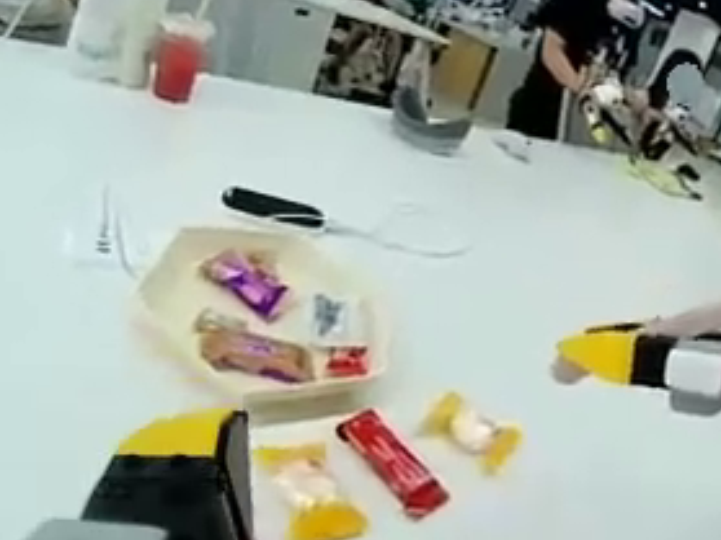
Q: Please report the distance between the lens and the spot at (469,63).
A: ~446.7 cm
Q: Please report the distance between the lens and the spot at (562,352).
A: ~29.1 cm
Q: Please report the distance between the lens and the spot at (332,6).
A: ~275.9 cm
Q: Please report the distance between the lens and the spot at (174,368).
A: ~38.9 cm
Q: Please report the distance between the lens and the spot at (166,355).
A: ~39.6 cm
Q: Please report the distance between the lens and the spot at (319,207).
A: ~68.2 cm
